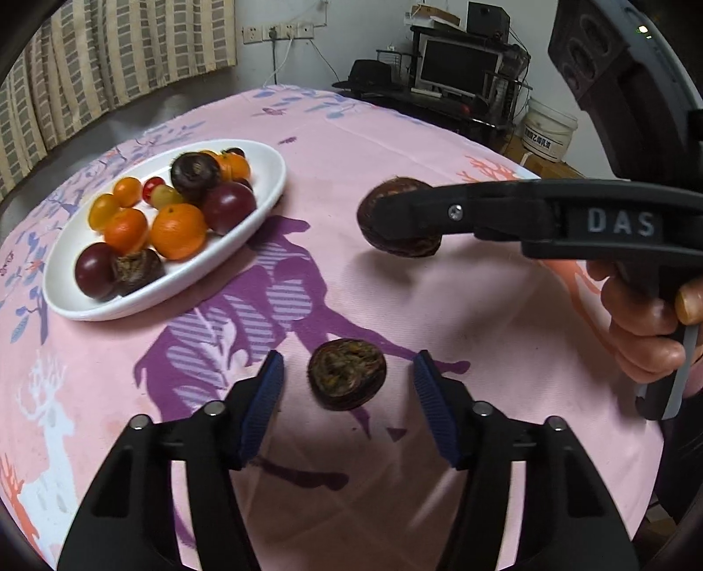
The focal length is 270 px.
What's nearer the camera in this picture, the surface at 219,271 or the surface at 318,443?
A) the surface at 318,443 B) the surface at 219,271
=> A
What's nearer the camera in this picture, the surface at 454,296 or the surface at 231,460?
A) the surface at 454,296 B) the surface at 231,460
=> B
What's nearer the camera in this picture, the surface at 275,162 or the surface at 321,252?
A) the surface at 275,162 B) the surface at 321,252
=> B
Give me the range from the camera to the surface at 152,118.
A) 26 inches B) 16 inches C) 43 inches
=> A
